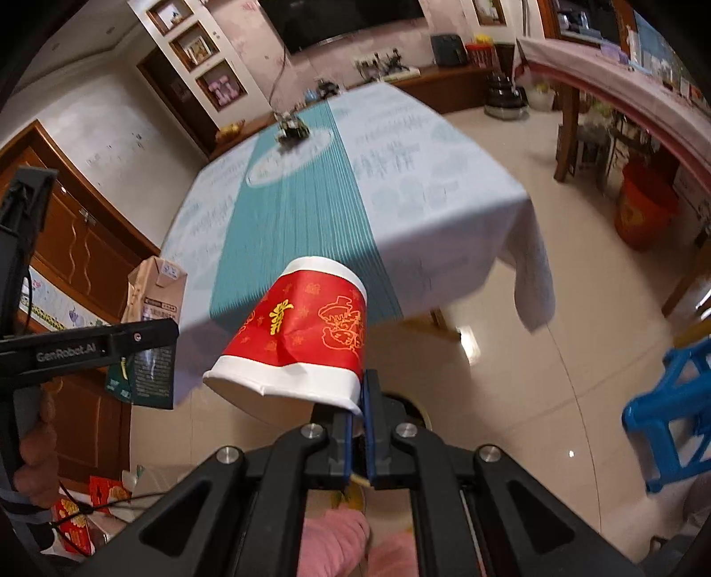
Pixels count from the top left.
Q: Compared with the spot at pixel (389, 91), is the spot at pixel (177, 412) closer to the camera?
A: No.
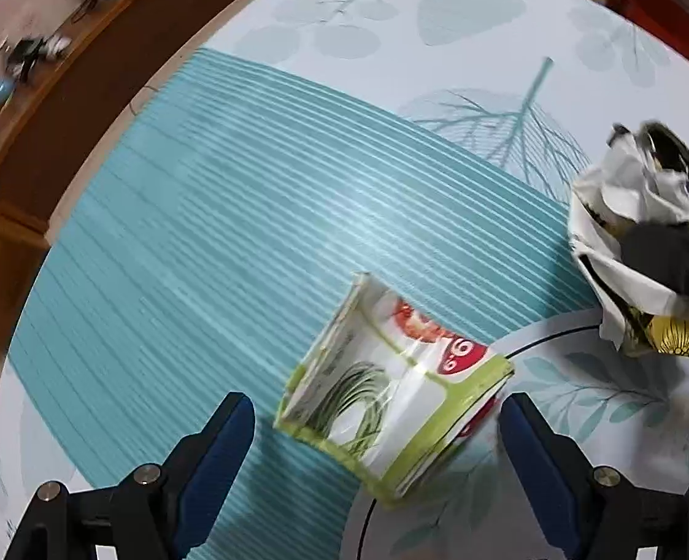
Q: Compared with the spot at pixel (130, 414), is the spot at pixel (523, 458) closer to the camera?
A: Yes.
